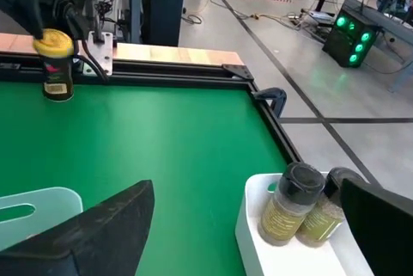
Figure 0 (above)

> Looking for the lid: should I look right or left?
Right.
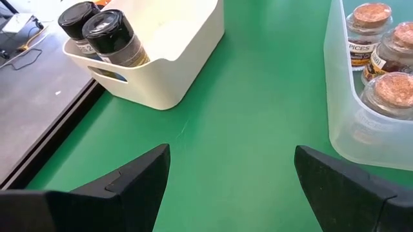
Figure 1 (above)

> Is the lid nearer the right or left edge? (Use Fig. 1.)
Left.
